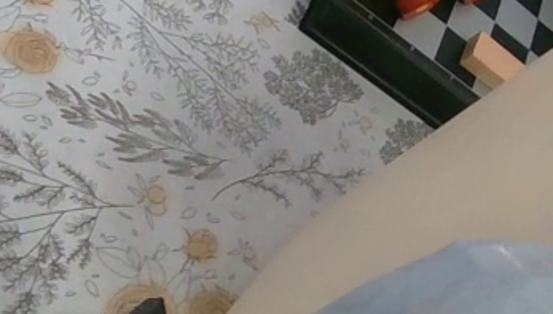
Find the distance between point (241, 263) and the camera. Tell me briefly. The depth is 39.5cm.
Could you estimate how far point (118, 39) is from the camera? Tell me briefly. Roughly 41.2cm.
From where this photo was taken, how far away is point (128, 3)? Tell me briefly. Around 42.5cm.
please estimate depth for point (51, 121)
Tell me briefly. It's 37.4cm away.
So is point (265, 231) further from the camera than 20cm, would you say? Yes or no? yes
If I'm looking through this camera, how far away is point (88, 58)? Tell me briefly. Approximately 39.9cm.
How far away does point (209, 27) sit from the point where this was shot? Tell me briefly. Point (209, 27) sits about 44.6cm away.
